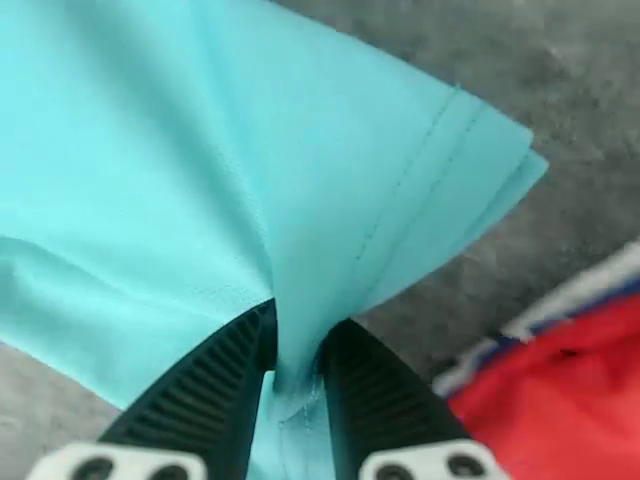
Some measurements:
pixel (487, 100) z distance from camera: 14 cm.
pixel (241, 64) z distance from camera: 13 cm.
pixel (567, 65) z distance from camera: 14 cm.
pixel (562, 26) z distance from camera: 14 cm.
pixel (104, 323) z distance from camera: 17 cm.
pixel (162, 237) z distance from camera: 15 cm.
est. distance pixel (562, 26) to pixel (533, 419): 13 cm.
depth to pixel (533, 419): 15 cm.
